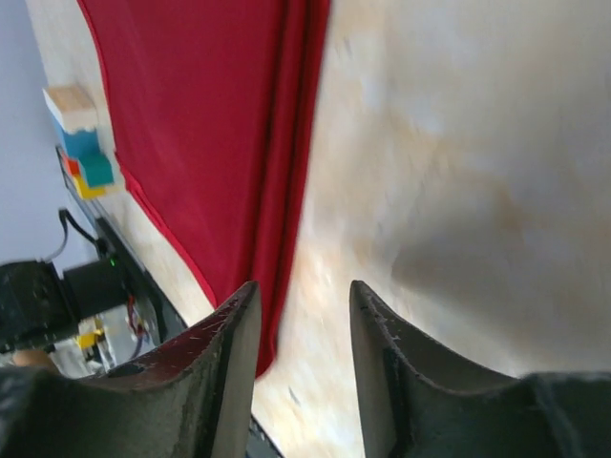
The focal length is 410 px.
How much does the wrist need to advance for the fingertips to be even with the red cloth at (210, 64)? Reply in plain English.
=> 11.1 cm from the fingertips.
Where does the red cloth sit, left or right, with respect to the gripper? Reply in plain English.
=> From what I can see, left.
